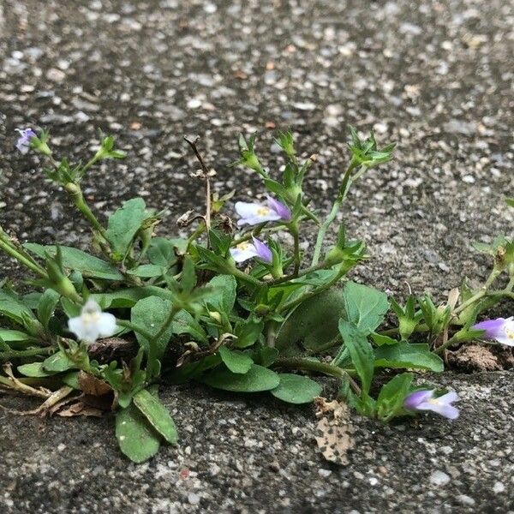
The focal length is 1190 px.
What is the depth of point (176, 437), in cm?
26.8
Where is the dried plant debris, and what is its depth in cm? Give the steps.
Position in the image: (334, 430)
Edge pixels: (325, 398), (339, 463)
Size in the image = sqrt((339 - 325)**2 + (463 - 398)**2) = 66 px
Real size ~ 1.5 cm
Distance from the camera = focal length * real size / size in the image = 1190 * 1.5 / 66 = 27.0 cm
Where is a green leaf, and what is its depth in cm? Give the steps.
Position in the image: (78, 261)
Edge pixels: (25, 243), (122, 277)
Size in the image = sqrt((122 - 25)**2 + (277 - 243)**2) = 103 px
Real size ~ 2.6 cm
Distance from the camera = focal length * real size / size in the image = 1190 * 2.6 / 103 = 30.0 cm
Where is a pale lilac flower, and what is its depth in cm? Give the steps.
Position in the image: (262, 212)
Edge pixels: (237, 213), (289, 211)
Size in the image = sqrt((289 - 237)**2 + (213 - 211)**2) = 52 px
Real size ~ 1.3 cm
Distance from the camera = focal length * real size / size in the image = 1190 * 1.3 / 52 = 29.8 cm
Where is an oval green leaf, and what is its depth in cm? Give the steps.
Position in the image: (242, 380)
Edge pixels: (204, 379), (279, 379)
Size in the image = 279 - 204 = 75 px
Real size ~ 1.8 cm
Distance from the camera = focal length * real size / size in the image = 1190 * 1.8 / 75 = 28.6 cm
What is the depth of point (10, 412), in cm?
27.6
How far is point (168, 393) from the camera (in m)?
0.28
